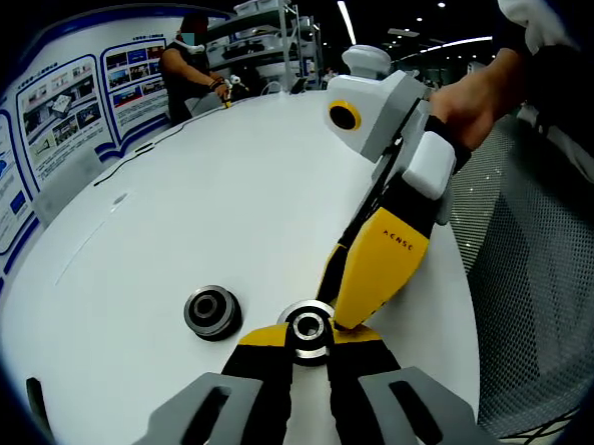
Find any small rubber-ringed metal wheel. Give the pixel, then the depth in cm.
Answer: [310, 328], 13.2 cm
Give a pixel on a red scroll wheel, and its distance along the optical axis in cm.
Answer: Red scroll wheel not found
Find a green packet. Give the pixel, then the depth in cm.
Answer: No green packet in this image
